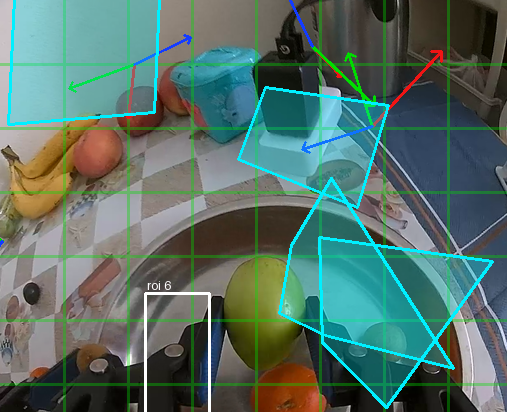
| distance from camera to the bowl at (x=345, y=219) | 0.144 meters |
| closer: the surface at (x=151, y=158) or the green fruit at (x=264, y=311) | The green fruit at (x=264, y=311) |
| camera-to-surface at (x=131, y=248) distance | 0.208 meters |
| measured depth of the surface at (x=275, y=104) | 0.181 meters |
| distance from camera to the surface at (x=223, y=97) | 0.224 meters |
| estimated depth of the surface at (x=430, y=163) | 0.193 meters |
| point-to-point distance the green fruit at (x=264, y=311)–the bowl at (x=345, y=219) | 0.079 meters |
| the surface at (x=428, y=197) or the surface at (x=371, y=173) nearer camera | The surface at (x=428, y=197) |
